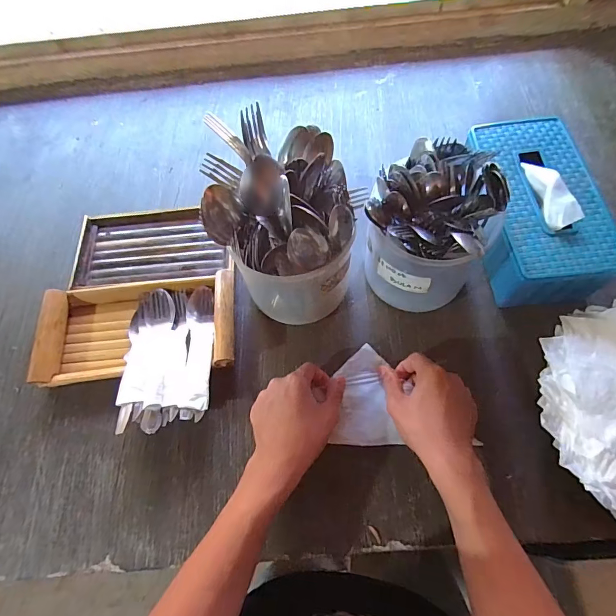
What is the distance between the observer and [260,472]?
0.377m

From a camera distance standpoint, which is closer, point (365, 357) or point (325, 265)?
point (325, 265)

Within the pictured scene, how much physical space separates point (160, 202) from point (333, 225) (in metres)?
0.369

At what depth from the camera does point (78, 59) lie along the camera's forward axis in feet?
2.295

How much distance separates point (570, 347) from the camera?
434mm

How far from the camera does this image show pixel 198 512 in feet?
1.424

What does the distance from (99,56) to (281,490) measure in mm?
777

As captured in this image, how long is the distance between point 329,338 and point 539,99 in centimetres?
55.1

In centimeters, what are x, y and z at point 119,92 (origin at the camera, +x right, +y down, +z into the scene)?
(-34.1, -39.1, 71.6)

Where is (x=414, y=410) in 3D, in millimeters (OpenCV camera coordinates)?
(109, 106, 406)

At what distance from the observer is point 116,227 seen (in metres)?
0.588

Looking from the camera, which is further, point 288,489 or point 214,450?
point 214,450

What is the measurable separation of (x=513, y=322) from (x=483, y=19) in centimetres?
58.1

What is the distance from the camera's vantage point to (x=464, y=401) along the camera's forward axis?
1.358ft

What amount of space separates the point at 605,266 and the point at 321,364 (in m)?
0.336

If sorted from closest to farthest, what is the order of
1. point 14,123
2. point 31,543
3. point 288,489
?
1. point 288,489
2. point 31,543
3. point 14,123

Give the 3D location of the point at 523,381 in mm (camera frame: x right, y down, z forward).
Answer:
(253, 85, 461)

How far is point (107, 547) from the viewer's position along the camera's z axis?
1.391 ft

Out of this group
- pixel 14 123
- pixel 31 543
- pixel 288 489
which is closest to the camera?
pixel 288 489

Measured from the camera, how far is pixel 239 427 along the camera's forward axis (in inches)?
18.37

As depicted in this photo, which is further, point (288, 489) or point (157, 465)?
point (157, 465)

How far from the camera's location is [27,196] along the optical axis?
0.633m

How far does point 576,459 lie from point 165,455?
1.429 ft
